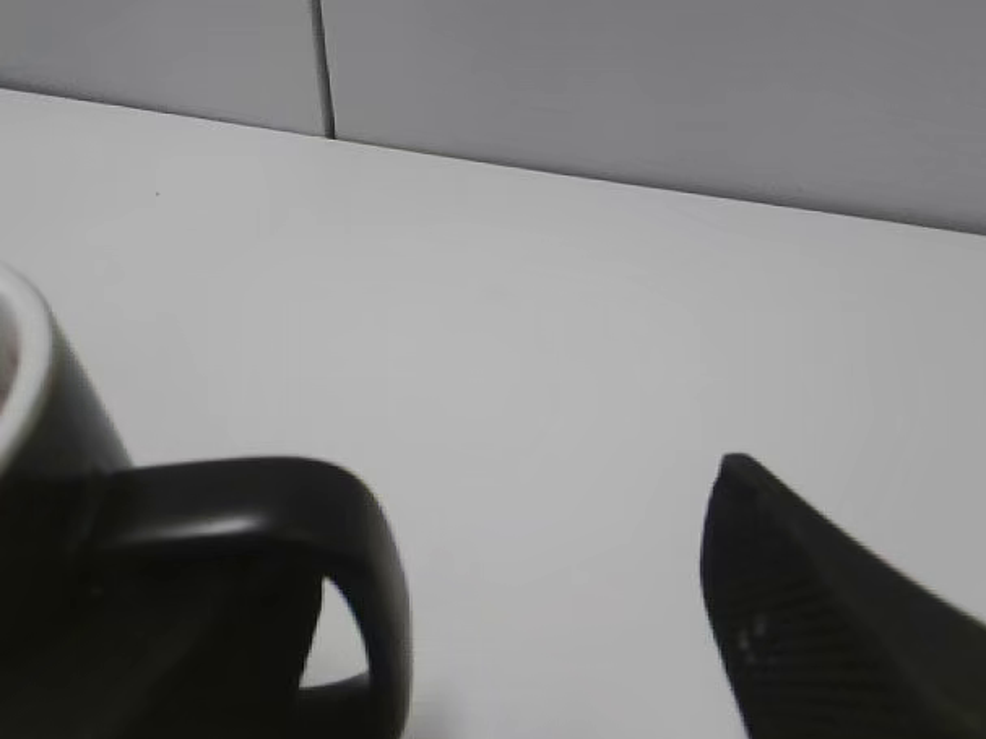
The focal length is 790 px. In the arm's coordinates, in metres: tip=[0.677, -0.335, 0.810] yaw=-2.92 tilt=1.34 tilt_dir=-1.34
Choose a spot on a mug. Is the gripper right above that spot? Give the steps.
Mug: at (224, 507)
Where the gripper would land: (519, 688)
Error right in the picture: about -0.031 m
Error up in the picture: about -0.022 m (measured in the arm's xy plane; from this camera angle, the point appears above the landing spot)
Picture right, in the arm's axes = (cos(yaw), sin(yaw)) = (cos(-2.92), sin(-2.92)) = (-0.976, -0.220)
Picture up, in the arm's axes = (-sin(yaw), cos(yaw)) = (0.220, -0.976)
Move = error right * picture right + error up * picture up = -0.031 * (-0.976, -0.220) + (-0.022) * (0.220, -0.976) = (0.025, 0.028) m
New position = tip + move = (0.677, -0.335) + (0.025, 0.028) = (0.702, -0.307) m
Length of the move = sqrt(0.025^2 + 0.028^2) = 0.038 m
Lined up (within 0.02 m)? 0.038 >= 0.02, so no
